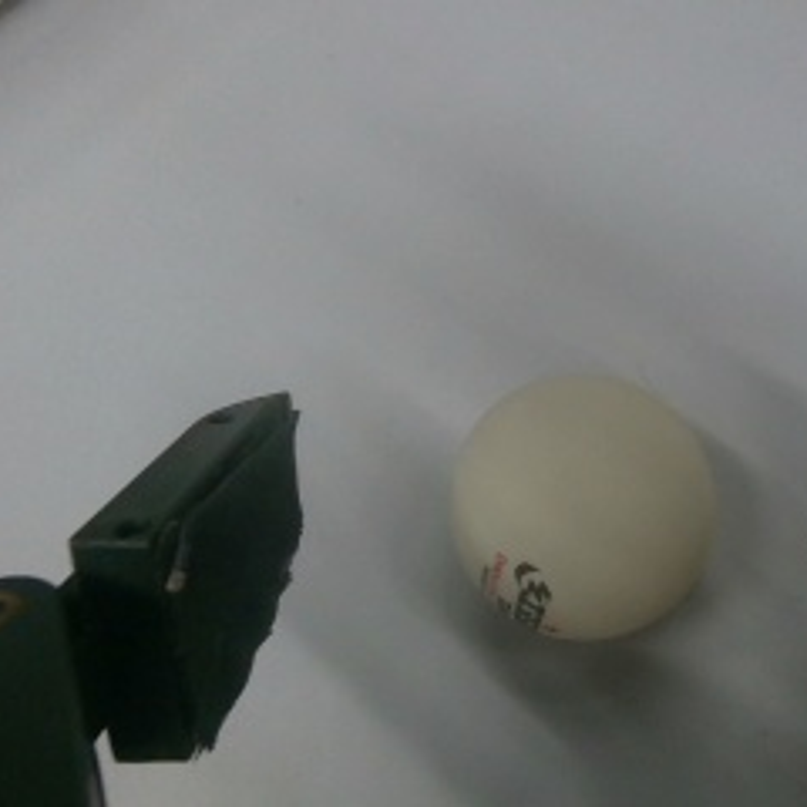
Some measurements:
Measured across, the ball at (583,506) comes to 1.5 inches.
